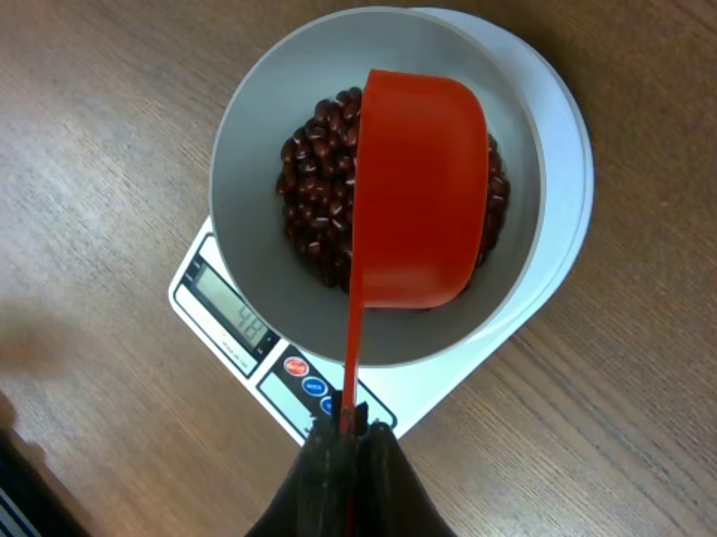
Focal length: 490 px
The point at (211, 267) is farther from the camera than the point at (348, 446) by 188 mm.
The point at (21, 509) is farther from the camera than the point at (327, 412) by 112 mm.
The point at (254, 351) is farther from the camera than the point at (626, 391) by 49 mm.
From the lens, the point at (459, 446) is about 253 mm away.
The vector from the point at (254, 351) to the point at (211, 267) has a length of 52 mm.
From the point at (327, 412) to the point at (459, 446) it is 71 mm.
